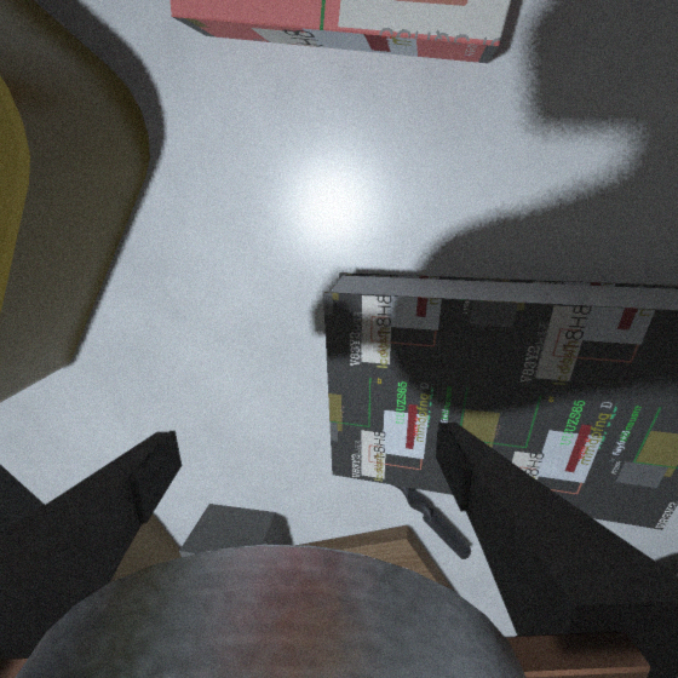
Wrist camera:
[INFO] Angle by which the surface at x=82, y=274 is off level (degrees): 90 degrees
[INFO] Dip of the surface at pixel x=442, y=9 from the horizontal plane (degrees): 0 degrees
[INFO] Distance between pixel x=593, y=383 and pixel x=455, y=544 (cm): 17.1cm
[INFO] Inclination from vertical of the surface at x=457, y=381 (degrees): 90 degrees
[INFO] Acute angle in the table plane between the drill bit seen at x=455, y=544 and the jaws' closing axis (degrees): 49 degrees
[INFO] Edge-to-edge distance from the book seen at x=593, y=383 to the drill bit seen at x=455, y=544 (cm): 1.0cm
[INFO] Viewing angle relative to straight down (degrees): 30 degrees
